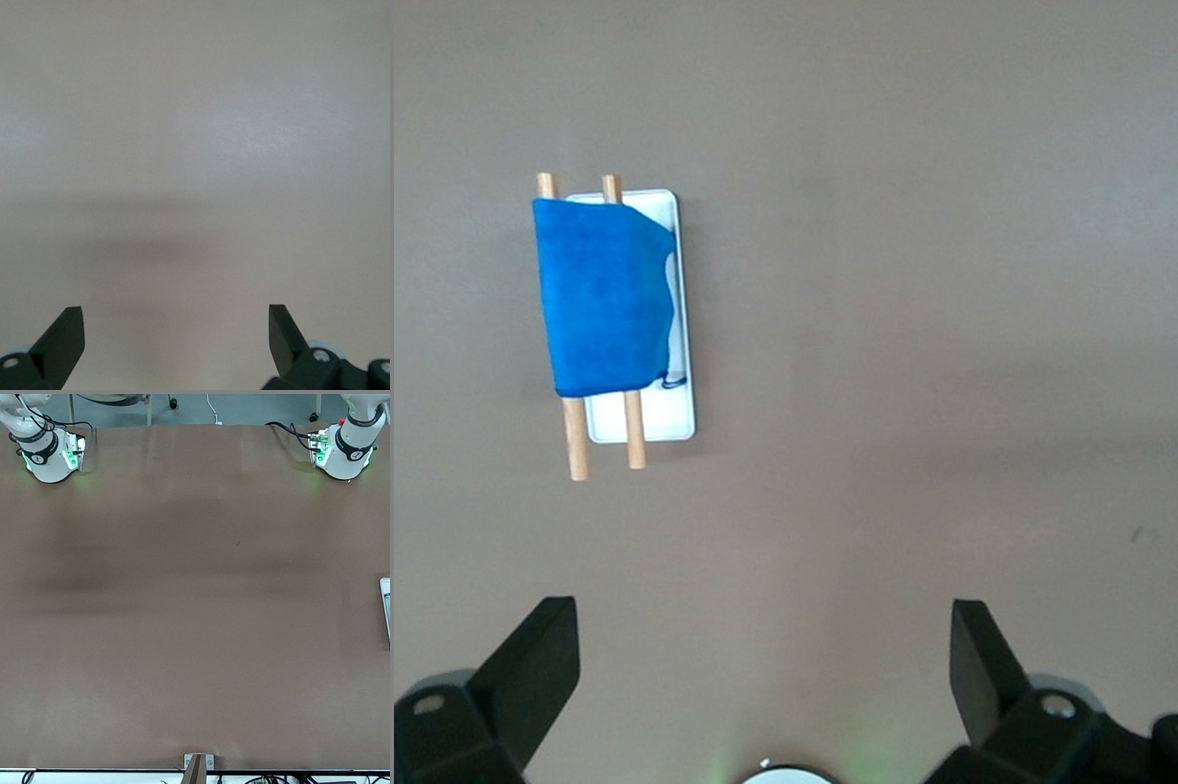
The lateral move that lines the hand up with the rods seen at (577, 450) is 0.17 metres left.
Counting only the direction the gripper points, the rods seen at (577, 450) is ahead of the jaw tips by 0.35 metres.
